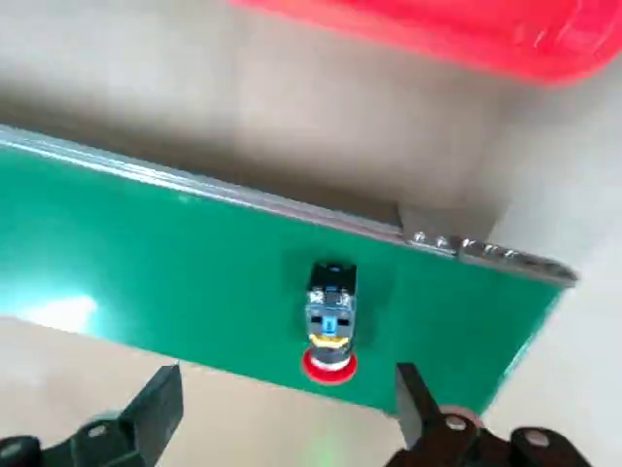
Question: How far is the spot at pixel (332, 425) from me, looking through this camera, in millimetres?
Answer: It's roughly 426 mm from the lens.

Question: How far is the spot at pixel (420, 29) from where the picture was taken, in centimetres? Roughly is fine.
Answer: Estimated at 22 cm.

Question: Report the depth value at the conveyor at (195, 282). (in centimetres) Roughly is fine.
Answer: I'd say 27 cm.

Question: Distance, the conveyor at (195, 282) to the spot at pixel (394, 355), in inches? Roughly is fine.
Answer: 6 in

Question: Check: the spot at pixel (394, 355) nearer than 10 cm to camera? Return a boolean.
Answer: False

